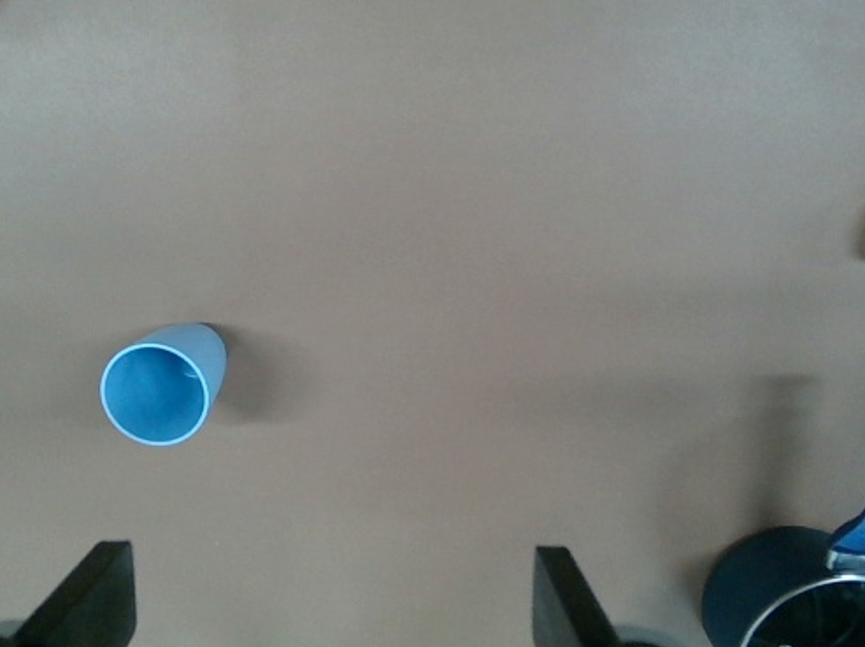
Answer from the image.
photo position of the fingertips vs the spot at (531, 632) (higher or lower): higher
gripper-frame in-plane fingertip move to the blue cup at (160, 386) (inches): 6.7 left / 1.7 down
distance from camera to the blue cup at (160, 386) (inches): 21.8
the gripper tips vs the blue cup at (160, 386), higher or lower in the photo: lower
